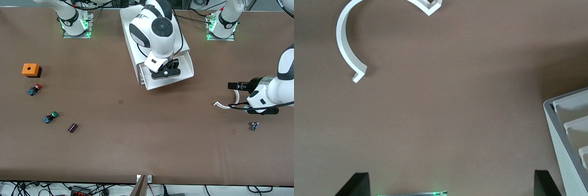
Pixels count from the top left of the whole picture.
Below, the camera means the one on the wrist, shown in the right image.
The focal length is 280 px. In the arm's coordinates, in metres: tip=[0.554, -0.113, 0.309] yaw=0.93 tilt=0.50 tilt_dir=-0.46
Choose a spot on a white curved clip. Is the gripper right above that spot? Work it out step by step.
White curved clip: at (351, 6)
Spot straight below the gripper: (443, 1)
Error right in the image ~ -0.133 m
Error up in the image ~ 0.002 m
Image right, in the arm's axes = (cos(yaw), sin(yaw)) = (cos(0.93), sin(0.93)) = (0.598, 0.802)
Image up, in the arm's axes = (-sin(yaw), cos(yaw)) = (-0.802, 0.598)
Move = error right * image right + error up * image up = -0.133 * (0.598, 0.802) + 0.002 * (-0.802, 0.598) = (-0.081, -0.105) m
Goal = tip + move = (0.554, -0.113) + (-0.081, -0.105) = (0.473, -0.218) m
Distance to move = sqrt((-0.081)**2 + (-0.105)**2) = 0.133 m
Lined up (within 0.02 m)? 0.133 >= 0.02, so no
